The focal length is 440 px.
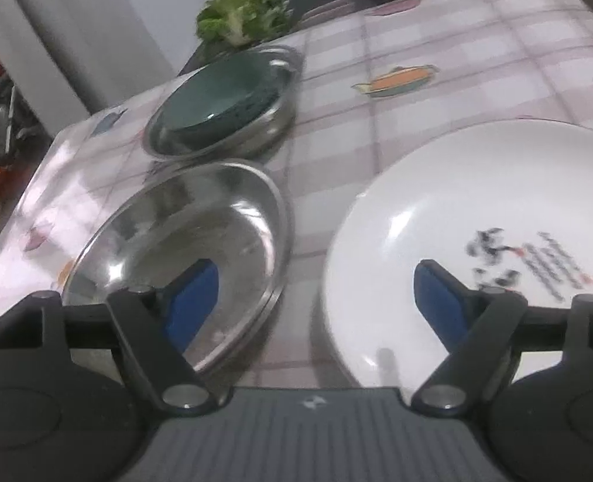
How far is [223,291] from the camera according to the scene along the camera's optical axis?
0.288 metres

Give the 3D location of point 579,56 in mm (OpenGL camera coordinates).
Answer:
(233, 141, -279)

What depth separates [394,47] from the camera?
15.78 inches

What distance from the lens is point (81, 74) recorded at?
5.075 ft

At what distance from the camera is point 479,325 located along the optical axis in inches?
3.13

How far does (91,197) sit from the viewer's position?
0.464m

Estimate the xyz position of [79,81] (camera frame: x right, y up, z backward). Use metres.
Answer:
(-0.913, 0.624, -1.573)

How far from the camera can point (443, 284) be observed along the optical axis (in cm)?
11.1

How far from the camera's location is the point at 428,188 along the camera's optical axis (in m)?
0.243

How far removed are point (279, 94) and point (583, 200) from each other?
24.4 cm

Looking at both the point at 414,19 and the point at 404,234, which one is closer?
the point at 404,234

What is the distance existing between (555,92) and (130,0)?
5.725ft

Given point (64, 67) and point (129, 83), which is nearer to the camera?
point (64, 67)

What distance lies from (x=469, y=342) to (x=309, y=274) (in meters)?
0.197

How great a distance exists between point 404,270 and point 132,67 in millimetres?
1838

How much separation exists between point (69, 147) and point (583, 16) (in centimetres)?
70.2

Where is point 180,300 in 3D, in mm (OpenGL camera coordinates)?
(-30, -16, -110)

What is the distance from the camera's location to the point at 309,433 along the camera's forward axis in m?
0.054

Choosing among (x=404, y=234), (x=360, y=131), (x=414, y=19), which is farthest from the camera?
(x=414, y=19)

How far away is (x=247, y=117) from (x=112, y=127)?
33.4 cm

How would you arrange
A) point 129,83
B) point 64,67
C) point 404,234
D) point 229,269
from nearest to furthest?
point 404,234 → point 229,269 → point 64,67 → point 129,83

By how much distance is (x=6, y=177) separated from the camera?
1914 millimetres

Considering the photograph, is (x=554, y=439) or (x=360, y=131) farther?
(x=360, y=131)
